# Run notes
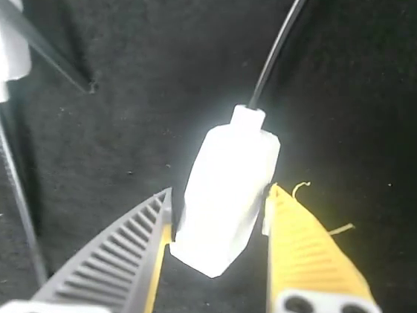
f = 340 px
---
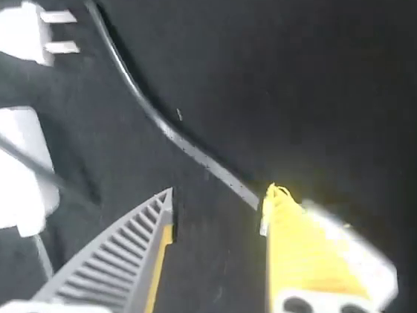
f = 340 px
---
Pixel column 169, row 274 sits seventeen centimetres from the camera.
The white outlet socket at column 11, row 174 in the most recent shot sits fourteen centimetres from the camera.
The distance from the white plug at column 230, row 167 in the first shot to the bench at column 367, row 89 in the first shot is six centimetres.
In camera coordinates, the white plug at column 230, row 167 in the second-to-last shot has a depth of eleven centimetres.
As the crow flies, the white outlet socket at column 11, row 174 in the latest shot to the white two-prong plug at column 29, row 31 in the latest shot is six centimetres.
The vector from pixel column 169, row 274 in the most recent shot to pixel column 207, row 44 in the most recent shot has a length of eleven centimetres.
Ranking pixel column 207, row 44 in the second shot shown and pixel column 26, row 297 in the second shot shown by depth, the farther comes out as pixel column 26, row 297 in the second shot shown.
